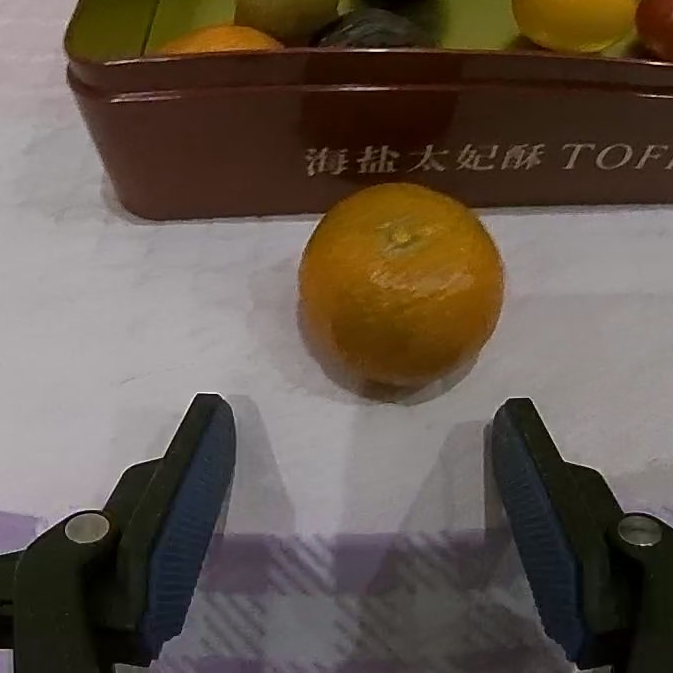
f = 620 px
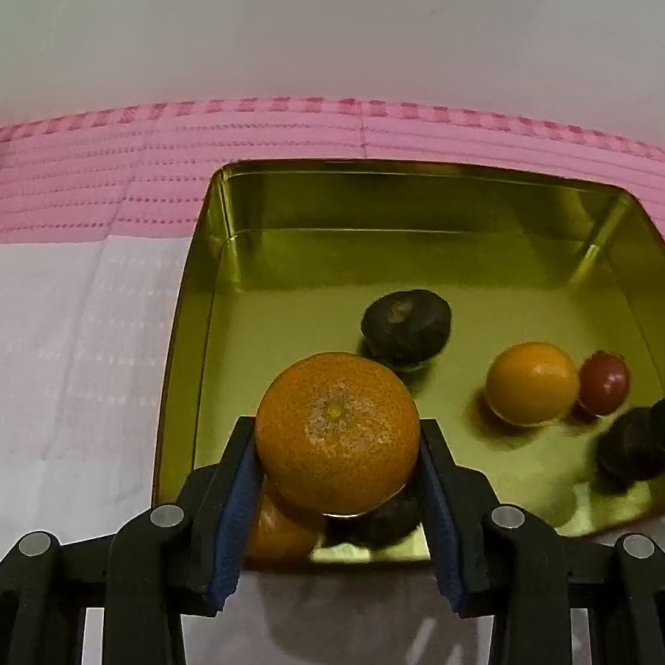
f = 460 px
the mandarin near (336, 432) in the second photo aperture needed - 4cm.
